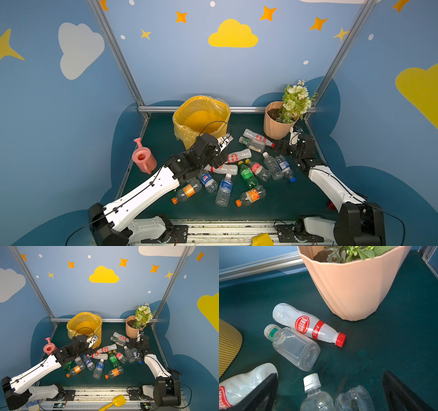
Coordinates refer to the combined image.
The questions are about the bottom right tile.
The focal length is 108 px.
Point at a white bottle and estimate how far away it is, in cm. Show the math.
Position in the image: (305, 326)
Endpoints: (274, 308), (344, 342)
Size in pixels = √((344 - 274)² + (342 - 308)²) = 78 px
Real size ≈ 20.0 cm
Depth = focal length · real size / size in pixels = 108 · 20.0 / 78 = 27.7 cm
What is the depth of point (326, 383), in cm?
23.7
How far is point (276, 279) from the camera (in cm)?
46.9
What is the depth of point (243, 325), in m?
0.37
